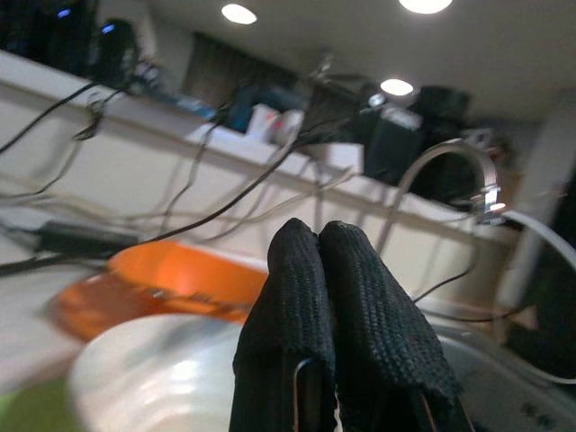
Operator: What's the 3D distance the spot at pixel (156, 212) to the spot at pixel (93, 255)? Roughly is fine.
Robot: around 12 cm
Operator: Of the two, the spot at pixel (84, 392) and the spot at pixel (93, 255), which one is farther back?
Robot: the spot at pixel (93, 255)
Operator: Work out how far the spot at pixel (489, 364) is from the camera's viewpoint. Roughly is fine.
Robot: around 67 cm
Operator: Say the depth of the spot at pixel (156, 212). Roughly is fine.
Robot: around 59 cm
